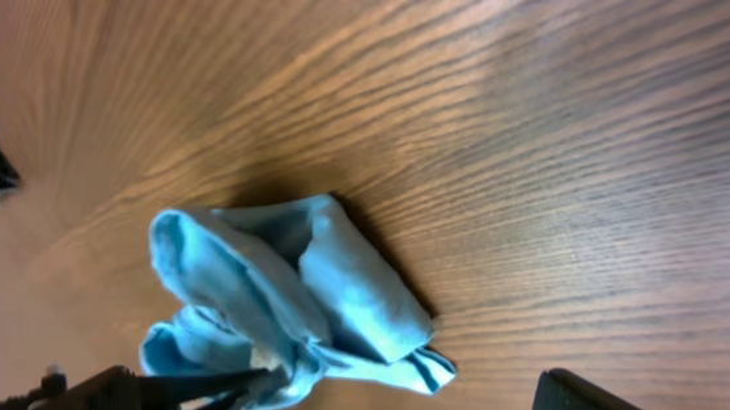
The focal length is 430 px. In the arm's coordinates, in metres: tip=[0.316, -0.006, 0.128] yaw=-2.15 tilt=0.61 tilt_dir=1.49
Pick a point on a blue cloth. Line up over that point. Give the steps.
Blue cloth: at (301, 307)
Going straight down, the gripper lands at: (502, 141)
Error right in the image ≈ -0.069 m
Error up in the image ≈ -0.090 m
Image right, in the arm's axes = (cos(yaw), sin(yaw)) = (cos(-2.15), sin(-2.15)) = (-0.547, -0.837)
Image up, in the arm's axes = (-sin(yaw), cos(yaw)) = (0.837, -0.547)
Move = error right × image right + error up × image up = -0.069 × (-0.547, -0.837) + (-0.090) × (0.837, -0.547) = (-0.038, 0.107) m
Goal = tip + move = (0.316, -0.006) + (-0.038, 0.107) = (0.278, 0.101) m
Length of the move = √((-0.038)² + 0.107²) = 0.114 m
Lined up to begin with (within 0.02 m)? 0.114 ≥ 0.02, so no
